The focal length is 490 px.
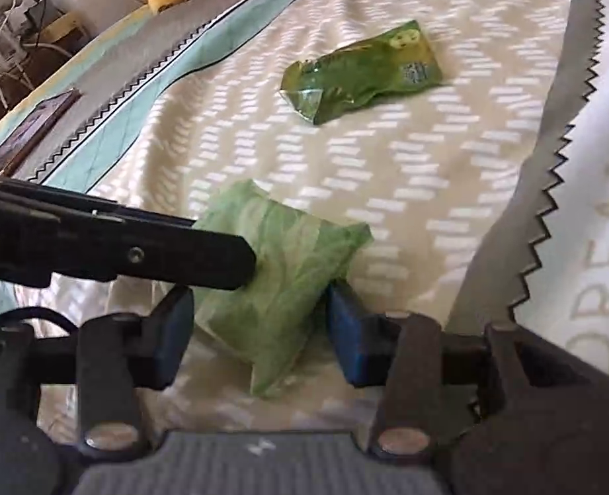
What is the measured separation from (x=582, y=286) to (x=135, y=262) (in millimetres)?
129

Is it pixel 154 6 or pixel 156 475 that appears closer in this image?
pixel 156 475

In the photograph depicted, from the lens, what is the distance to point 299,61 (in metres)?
0.308

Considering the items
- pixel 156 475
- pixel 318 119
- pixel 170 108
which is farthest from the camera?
pixel 170 108

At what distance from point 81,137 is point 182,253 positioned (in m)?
0.293

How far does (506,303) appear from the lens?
0.441 feet

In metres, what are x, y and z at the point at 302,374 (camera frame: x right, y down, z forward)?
(0.000, 0.040, 0.149)

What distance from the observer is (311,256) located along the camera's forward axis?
0.502ft

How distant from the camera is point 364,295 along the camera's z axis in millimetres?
161

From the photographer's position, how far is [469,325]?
0.135m

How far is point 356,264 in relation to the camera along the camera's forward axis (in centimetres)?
17.0

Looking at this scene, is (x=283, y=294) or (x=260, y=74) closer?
(x=283, y=294)

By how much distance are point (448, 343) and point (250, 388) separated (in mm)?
74

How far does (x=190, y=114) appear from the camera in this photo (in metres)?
0.318

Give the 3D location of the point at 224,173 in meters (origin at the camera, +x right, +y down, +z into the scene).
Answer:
(-0.041, -0.038, 0.248)

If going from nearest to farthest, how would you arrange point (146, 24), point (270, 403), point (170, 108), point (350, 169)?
point (270, 403) → point (350, 169) → point (170, 108) → point (146, 24)

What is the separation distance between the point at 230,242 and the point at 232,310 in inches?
0.89

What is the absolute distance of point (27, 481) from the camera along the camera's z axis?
0.045 meters

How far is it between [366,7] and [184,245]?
0.282m

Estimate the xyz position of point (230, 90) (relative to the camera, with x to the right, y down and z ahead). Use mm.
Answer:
(-50, -107, 322)

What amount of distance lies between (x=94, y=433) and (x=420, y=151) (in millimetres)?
172

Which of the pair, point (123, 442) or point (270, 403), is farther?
point (270, 403)

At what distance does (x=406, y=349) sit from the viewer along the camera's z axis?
89 mm
